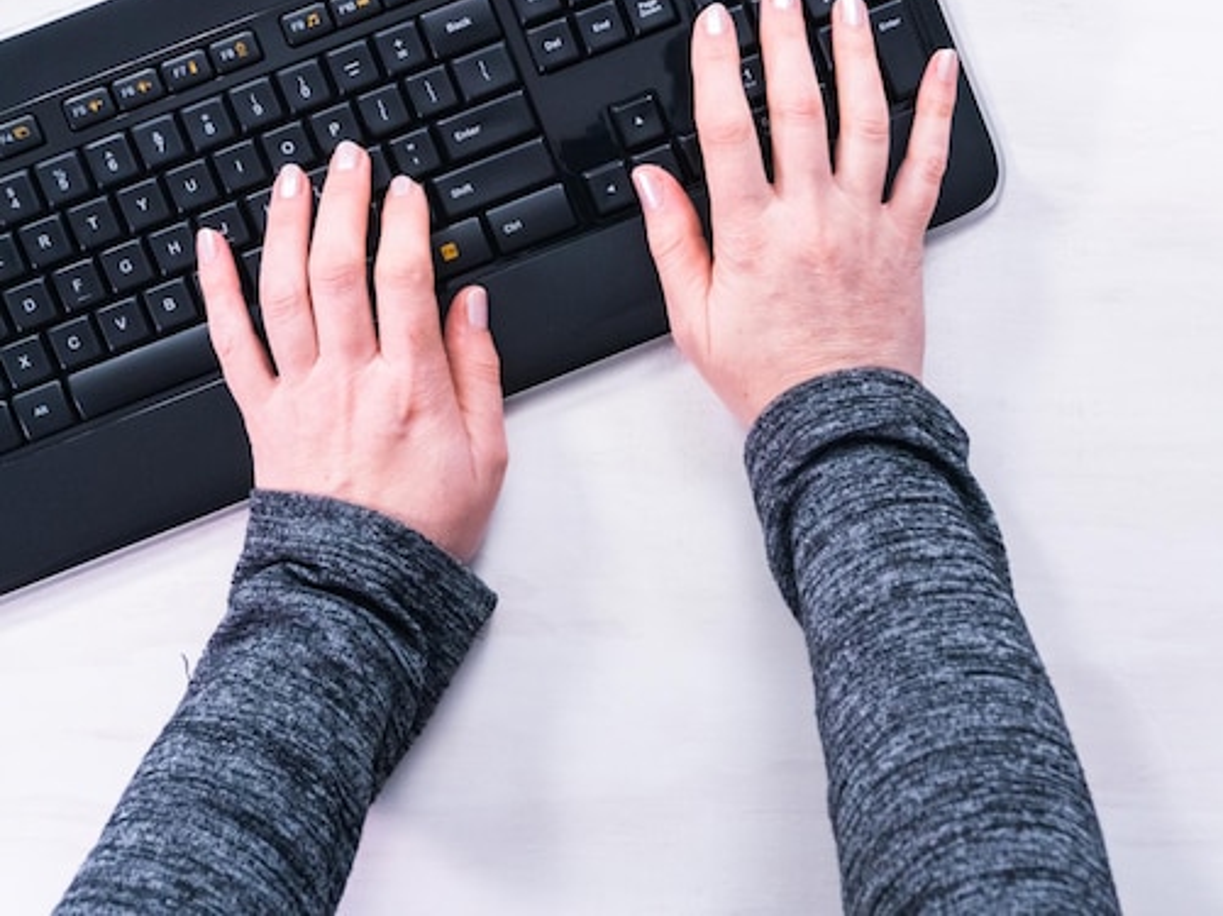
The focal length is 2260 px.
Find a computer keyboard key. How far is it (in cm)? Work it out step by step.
Location: (142, 372)
Opposite edges: (74, 399), (211, 345)
Size in the image = √((211 − 74)² + (399 − 345)²) = 147 px
Actual size ≈ 5.5 cm
Distance = focal length × actual size ÷ size in the image = 2260 × 5.5 ÷ 147 = 84.6 cm
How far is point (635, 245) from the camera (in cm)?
84.8
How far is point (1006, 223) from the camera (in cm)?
86.5
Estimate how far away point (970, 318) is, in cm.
86.7
